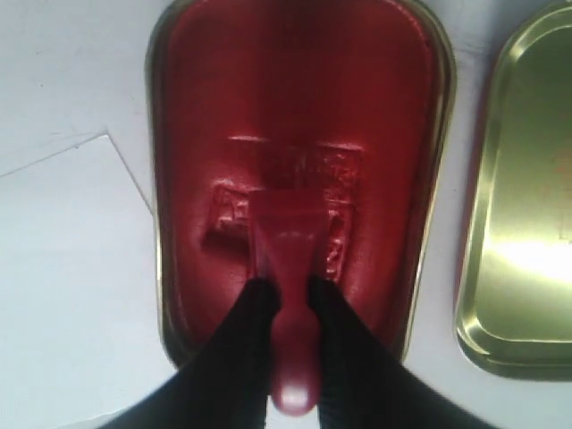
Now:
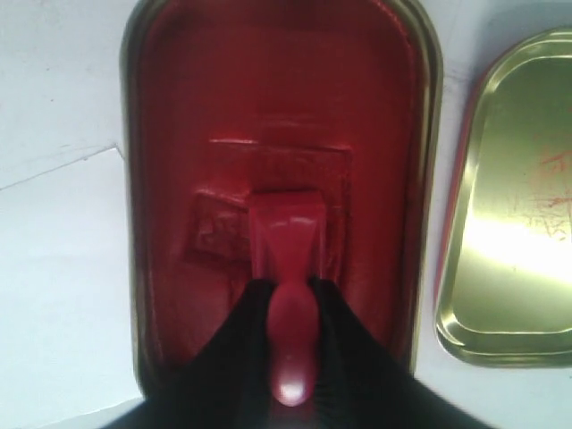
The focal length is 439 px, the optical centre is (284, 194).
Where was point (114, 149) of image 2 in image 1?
[105, 136]
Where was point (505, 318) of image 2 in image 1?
[535, 324]
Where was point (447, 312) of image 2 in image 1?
[469, 316]
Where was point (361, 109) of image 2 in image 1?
[363, 86]
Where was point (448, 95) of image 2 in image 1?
[462, 72]
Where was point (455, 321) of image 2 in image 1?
[479, 326]
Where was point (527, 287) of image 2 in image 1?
[560, 289]
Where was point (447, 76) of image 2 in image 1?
[461, 51]
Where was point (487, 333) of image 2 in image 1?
[515, 341]
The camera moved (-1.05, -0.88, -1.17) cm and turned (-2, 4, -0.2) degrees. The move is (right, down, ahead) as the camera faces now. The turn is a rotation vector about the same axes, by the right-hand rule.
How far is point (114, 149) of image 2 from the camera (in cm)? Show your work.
Match in image 1: (105, 136)
Lens distortion: small
Corrected for the turn = (105, 136) rotated by (2, -4, 0.2) degrees = (67, 118)
Parallax in x = 67 - 114 = -47 px
Pixels from centre = 67 - 284 = -217 px
Depth = (focal length * move right - pixels from centre * move ahead) / parallax = (439 * (-1.05) - (-217) * (-1.17)) / (-47) = (-460.95 - 253.89) / (-47) = -714.84 / (-47) = 15.2 cm
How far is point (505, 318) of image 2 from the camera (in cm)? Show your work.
Match in image 1: (535, 324)
Lens distortion: small
Corrected for the turn = (535, 324) rotated by (2, -4, 0.2) degrees = (493, 304)
Parallax in y = 304 - 318 = -14 px
Pixels from centre = 304 - 194 = 110 px
Depth = (focal length * move down - pixels from centre * move ahead) / parallax = (439 * (-0.88) - 110 * (-1.17)) / (-14) = (-386.32 - (-128.7)) / (-14) = -257.62 / (-14) = 18.4 cm
